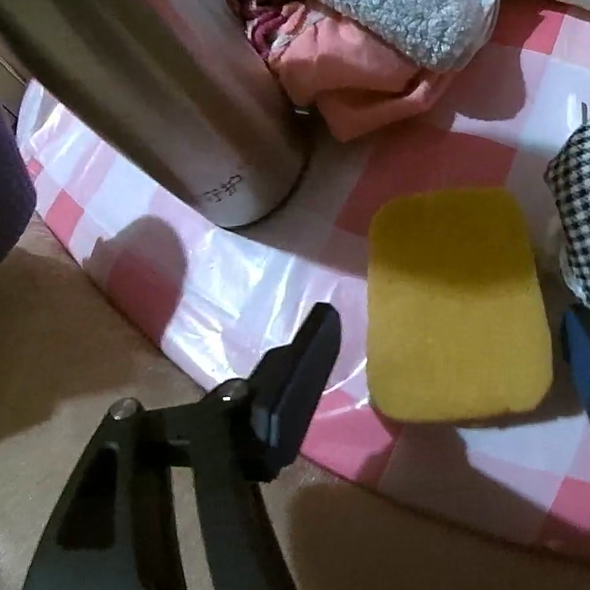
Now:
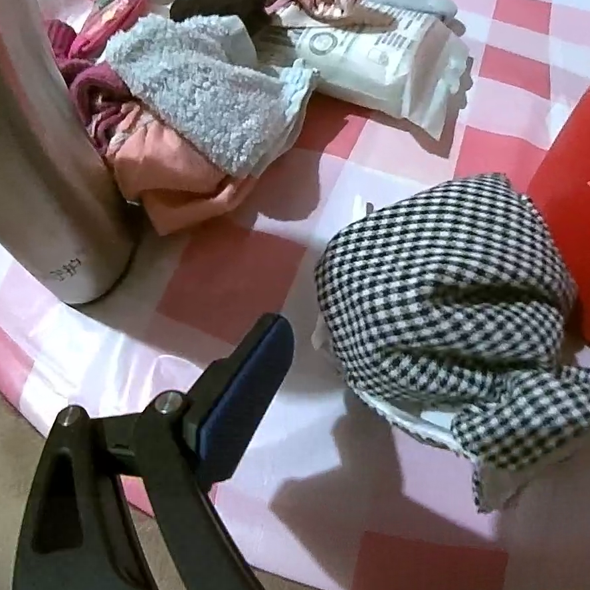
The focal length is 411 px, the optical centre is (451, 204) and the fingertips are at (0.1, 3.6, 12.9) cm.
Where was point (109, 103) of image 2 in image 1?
[266, 7]
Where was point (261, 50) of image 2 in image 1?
out of view
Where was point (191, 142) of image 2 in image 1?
[378, 34]
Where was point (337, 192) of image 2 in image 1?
[544, 90]
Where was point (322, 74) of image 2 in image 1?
out of view
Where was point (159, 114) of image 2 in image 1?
[334, 7]
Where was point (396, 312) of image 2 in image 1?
out of view
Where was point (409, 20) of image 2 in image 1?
out of view
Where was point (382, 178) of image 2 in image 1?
out of view
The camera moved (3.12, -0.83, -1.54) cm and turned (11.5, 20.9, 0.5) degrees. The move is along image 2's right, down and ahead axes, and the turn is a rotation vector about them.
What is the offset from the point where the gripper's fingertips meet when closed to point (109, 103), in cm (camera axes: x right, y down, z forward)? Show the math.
In image 1: (266, 7)
Lens distortion: too large to triangulate
Depth by eye ≈ 13.9 cm
Right of the camera ≈ -16.2 cm
Down from the camera ≈ -4.8 cm
From the fingertips = (right, down, depth) − fingertips = (-16.2, -4.8, 13.9) − (0.1, 3.6, 12.9) = (-16.3, -8.4, 1.0) cm
Would closing now pinch that exact spot? no
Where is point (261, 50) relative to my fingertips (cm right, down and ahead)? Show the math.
In image 1: out of view, so can't triangulate
Depth by eye ≈ 19.7 cm
Right of the camera ≈ -10.4 cm
Down from the camera ≈ -8.5 cm
From the fingertips = (right, down, depth) − fingertips = (-10.4, -8.5, 19.7) − (0.1, 3.6, 12.9) = (-10.5, -12.1, 6.8) cm
Would closing now pinch that exact spot? no
